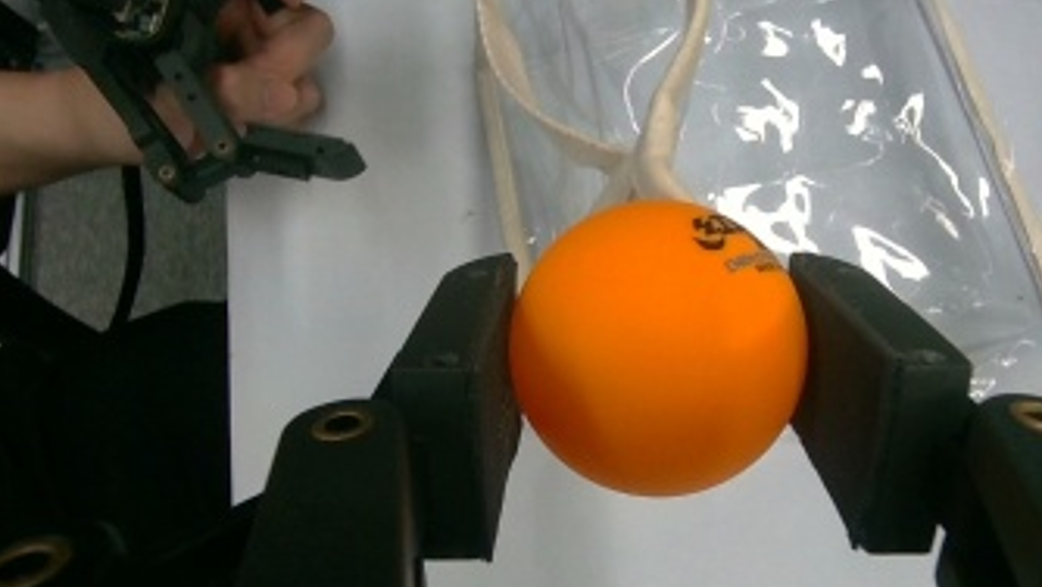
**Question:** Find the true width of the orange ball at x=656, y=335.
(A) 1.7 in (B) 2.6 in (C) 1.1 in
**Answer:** (A) 1.7 in

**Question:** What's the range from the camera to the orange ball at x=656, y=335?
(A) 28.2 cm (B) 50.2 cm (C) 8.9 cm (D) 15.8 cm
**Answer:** (C) 8.9 cm

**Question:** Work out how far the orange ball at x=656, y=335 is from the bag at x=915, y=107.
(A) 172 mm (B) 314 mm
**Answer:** (B) 314 mm

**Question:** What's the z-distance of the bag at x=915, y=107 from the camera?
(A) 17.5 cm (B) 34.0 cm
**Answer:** (B) 34.0 cm

